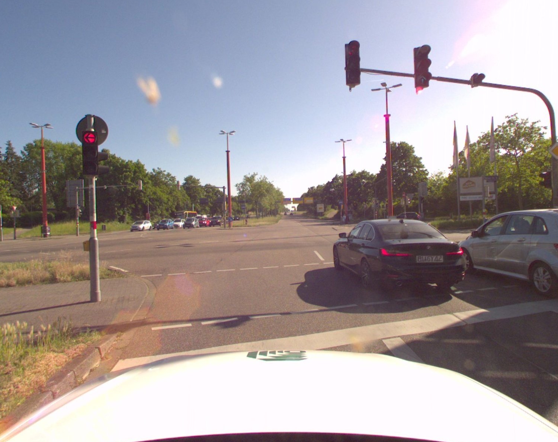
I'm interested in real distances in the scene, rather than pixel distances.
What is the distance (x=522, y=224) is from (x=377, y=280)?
3597 mm

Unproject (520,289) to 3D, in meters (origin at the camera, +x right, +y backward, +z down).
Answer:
(4.81, -7.33, 1.34)

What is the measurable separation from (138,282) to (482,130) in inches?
1598

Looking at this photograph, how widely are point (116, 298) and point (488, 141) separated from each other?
41.6m

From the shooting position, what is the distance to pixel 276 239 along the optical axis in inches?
911

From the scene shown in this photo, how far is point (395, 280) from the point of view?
649cm

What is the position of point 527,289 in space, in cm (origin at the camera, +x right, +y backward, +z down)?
(492, -728, 134)

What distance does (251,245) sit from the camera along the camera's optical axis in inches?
726

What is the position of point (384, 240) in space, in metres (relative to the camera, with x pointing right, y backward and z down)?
(2.00, -6.89, 0.37)

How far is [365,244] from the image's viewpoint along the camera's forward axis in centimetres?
780

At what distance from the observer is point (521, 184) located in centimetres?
3753

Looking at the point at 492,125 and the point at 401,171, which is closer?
the point at 492,125

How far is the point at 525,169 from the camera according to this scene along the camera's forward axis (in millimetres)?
35878

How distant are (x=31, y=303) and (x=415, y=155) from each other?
70.1m

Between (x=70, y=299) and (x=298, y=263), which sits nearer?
(x=70, y=299)

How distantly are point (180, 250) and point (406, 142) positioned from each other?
61.0 meters

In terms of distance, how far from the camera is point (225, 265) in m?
11.6

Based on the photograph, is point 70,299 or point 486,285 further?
point 486,285

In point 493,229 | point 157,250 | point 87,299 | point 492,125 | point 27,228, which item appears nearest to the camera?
point 87,299

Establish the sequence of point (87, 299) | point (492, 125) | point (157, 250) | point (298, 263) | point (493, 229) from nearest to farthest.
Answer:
point (87, 299) → point (493, 229) → point (298, 263) → point (157, 250) → point (492, 125)

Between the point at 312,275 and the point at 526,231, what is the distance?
4.81 metres

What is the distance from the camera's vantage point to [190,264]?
1195cm

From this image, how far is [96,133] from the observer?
653 cm
